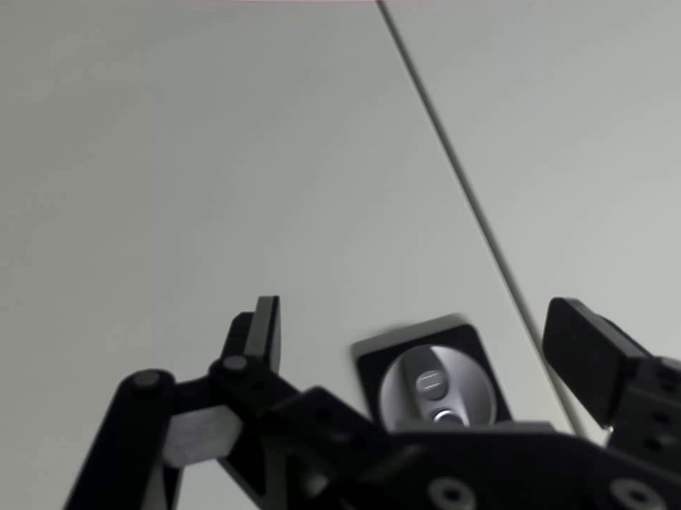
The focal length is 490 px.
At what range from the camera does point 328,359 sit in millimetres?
330

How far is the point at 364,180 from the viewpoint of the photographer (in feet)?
1.253

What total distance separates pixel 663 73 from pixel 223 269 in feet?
1.254

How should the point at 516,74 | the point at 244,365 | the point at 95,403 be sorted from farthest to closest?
the point at 516,74 > the point at 95,403 > the point at 244,365

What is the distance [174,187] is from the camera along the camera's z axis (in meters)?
0.388

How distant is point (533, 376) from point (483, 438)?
0.859 feet

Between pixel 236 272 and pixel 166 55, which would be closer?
pixel 236 272

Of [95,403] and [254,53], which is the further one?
[254,53]

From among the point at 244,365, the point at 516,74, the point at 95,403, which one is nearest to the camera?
the point at 244,365

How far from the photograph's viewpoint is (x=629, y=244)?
355 mm

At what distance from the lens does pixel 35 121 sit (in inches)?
16.99

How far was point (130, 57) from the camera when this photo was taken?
17.80 inches

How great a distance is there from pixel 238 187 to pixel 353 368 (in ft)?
0.554

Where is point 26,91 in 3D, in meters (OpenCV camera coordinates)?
(-0.299, -0.157, 0.447)

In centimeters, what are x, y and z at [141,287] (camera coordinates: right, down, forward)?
(-14.8, 2.4, 35.4)

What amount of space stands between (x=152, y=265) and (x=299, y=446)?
0.307 meters

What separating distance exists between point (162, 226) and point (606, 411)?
0.327m

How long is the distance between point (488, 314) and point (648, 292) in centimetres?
10.7

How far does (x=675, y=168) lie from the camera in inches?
14.67

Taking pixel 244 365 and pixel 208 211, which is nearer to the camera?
pixel 244 365

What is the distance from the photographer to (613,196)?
369mm

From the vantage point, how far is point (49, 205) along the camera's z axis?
15.39 inches

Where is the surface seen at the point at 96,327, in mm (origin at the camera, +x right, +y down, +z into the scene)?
(-178, 53, 345)
